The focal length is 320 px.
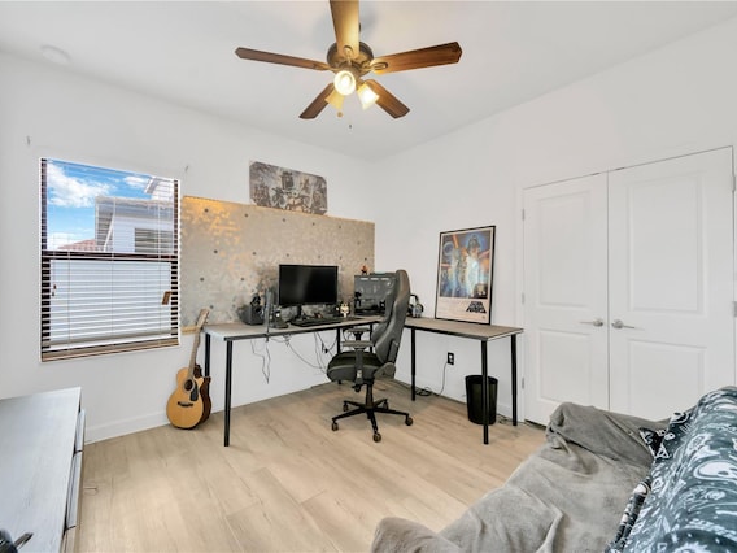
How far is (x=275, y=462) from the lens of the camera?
2.18 m

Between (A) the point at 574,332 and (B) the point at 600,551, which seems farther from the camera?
(A) the point at 574,332

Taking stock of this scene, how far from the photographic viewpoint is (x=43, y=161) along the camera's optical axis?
225 cm

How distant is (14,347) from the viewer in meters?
2.13

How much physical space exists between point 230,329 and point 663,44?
12.2 ft

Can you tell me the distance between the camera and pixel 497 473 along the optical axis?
209 centimetres

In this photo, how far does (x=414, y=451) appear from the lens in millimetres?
2342

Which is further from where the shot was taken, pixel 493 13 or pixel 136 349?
pixel 136 349

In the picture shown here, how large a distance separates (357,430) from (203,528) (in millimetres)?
1275

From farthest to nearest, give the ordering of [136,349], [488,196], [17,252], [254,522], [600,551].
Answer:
[488,196] → [136,349] → [17,252] → [254,522] → [600,551]

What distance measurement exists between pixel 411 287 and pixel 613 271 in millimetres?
1924

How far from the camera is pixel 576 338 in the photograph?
254 centimetres

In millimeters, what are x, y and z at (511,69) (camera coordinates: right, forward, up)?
(1034, 2334, 1495)

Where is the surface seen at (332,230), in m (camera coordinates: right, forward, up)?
(-0.42, 3.78, 0.54)

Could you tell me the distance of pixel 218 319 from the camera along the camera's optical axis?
296cm

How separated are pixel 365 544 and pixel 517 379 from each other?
6.28 feet

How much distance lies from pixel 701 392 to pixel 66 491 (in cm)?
311

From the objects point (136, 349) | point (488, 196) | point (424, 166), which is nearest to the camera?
point (136, 349)

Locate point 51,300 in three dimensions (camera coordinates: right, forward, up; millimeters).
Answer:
(-2279, 2275, -173)

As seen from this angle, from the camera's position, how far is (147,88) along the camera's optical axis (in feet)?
8.27

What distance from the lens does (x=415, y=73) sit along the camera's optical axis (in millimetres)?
2358

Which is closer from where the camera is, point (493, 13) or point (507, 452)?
point (493, 13)

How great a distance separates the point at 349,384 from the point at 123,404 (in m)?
2.13
